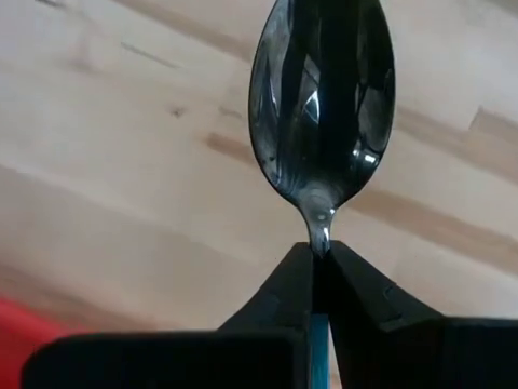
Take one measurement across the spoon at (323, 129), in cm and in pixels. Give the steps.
Physical span: about 4.0 cm
Opposite edges: (249, 129), (390, 129)
Span in pixels = 390 - 249 = 141 px
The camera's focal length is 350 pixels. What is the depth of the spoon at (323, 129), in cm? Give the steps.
Distance from the camera = focal length * physical span / span in pixels = 350 * 4.0 / 141 = 9.9 cm
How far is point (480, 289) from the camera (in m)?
0.184
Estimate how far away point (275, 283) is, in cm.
7.4
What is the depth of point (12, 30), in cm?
15.1
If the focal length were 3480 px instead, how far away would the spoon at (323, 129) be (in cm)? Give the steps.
Distance from the camera = focal length * physical span / span in pixels = 3480 * 4.0 / 141 = 98.7 cm
